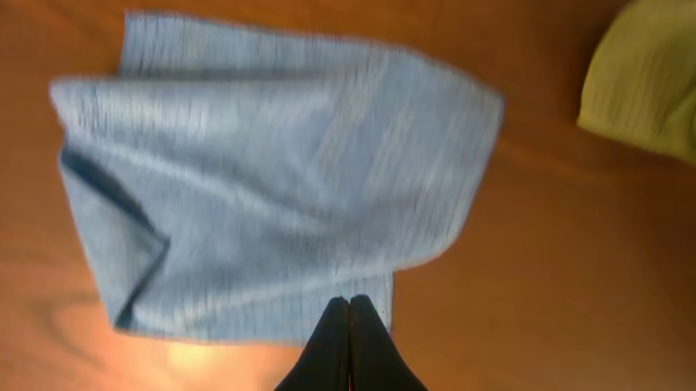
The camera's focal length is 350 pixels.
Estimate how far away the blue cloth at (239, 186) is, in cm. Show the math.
Actual span ≈ 31.3 cm
Endpoints: (60, 162), (464, 216)
Apparent span = √((464 − 60)² + (216 − 162)²) = 408 px
Distance = focal length × actual span ÷ apparent span = 350 × 31.3 ÷ 408 = 26.9 cm
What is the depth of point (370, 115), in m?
0.277
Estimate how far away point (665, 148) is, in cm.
27.0
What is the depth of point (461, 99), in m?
0.274
